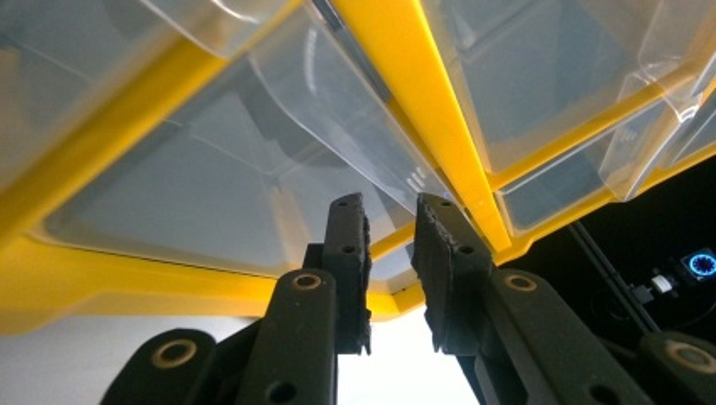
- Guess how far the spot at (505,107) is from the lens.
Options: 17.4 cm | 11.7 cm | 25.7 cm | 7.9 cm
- 11.7 cm
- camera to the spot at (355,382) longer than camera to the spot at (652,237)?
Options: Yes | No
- No
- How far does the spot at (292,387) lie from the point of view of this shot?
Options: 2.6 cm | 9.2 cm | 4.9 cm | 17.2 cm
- 4.9 cm
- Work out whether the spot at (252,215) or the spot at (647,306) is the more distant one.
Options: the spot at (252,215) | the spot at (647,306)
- the spot at (647,306)
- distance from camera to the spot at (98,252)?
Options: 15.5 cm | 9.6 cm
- 9.6 cm
